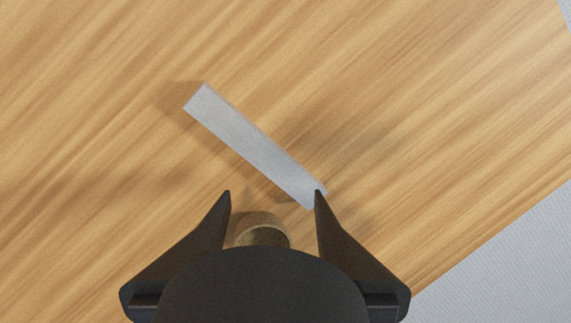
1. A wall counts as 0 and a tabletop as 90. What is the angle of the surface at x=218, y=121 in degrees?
90
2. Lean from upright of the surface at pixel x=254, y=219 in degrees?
6
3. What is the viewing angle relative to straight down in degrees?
24
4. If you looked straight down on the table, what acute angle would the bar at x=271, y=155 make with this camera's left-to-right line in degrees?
45
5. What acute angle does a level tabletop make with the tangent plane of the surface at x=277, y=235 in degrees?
0
